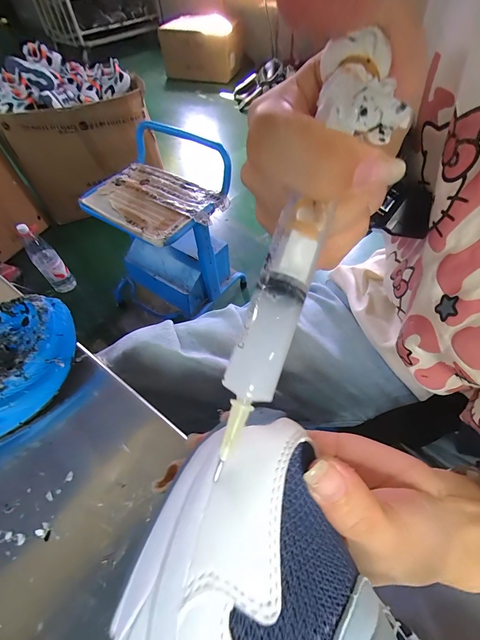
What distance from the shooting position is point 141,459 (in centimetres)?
20.1

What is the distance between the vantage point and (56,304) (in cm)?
22.5

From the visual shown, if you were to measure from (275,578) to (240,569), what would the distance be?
0.011m

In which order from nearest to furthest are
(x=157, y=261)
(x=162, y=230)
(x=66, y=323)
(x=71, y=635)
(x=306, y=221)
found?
1. (x=306, y=221)
2. (x=71, y=635)
3. (x=66, y=323)
4. (x=162, y=230)
5. (x=157, y=261)

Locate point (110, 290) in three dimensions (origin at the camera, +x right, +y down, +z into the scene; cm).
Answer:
(-56.7, -12.3, 129.7)

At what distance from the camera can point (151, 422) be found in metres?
0.216

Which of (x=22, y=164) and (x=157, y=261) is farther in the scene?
(x=22, y=164)

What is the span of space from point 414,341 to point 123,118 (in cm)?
160.8

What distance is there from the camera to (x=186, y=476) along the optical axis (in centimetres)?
9.0

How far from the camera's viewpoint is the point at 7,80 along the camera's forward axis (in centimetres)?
118.1

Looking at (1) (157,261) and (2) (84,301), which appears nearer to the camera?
(1) (157,261)

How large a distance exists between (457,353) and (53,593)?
259 mm

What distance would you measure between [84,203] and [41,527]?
90.1 centimetres

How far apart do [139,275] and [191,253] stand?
0.813ft

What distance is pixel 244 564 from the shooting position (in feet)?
0.250

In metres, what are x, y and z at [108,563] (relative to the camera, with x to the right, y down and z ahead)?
(-0.077, 0.143, 0.169)

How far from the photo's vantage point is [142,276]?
1.109 m

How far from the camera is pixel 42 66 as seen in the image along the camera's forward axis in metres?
1.231

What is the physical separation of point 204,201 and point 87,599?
2.818ft

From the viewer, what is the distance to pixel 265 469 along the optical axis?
9.1 centimetres

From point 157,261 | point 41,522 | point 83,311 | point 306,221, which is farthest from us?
point 83,311

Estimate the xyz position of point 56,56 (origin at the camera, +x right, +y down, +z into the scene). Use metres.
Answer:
(-0.767, -1.101, 1.282)

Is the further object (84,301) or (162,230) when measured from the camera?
(84,301)
